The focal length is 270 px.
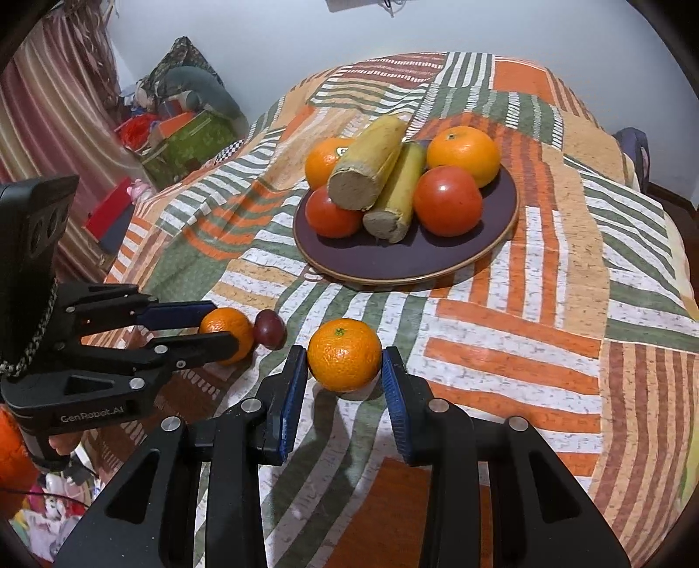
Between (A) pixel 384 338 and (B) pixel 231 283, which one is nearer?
(A) pixel 384 338

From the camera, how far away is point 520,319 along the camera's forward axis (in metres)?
0.13

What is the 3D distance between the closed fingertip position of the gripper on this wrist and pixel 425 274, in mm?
70

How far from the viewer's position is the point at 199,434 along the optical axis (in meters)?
0.07

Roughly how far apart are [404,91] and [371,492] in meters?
0.51

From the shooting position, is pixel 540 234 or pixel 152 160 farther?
pixel 152 160

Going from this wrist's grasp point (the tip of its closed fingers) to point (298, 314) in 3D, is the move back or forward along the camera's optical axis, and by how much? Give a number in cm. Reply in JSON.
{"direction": "forward", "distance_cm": 5.0}

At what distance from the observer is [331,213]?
188 mm

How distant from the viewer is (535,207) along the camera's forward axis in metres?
0.17

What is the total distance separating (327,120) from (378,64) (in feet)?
0.73

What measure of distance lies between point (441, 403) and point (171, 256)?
292 millimetres

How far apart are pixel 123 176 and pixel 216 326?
170.2 cm

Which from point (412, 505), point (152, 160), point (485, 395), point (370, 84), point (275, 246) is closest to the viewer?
point (412, 505)

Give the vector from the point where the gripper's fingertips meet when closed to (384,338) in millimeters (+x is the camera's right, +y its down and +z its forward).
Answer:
(23, -9, 23)

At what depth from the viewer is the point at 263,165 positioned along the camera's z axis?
15.23 inches

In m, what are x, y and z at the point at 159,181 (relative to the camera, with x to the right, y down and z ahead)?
(-1.111, -0.658, 1.280)

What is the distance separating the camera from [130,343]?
0.18 m

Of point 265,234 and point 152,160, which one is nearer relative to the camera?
point 265,234

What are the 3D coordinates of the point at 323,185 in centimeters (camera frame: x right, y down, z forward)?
(-1.4, -8.1, 19.9)

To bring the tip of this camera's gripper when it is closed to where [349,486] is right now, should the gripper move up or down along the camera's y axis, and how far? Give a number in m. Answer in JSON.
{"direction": "down", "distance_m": 0.058}

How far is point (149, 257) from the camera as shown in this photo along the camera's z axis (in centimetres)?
30.8

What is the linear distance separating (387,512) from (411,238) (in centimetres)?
17.6

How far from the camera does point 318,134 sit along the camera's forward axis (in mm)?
331

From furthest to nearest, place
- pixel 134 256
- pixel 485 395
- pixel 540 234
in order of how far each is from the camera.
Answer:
pixel 134 256 > pixel 540 234 > pixel 485 395

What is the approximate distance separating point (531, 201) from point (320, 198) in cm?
17.3

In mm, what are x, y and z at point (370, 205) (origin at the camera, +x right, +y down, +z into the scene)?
(19, -55, 169)

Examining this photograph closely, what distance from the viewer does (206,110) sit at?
3.793 ft
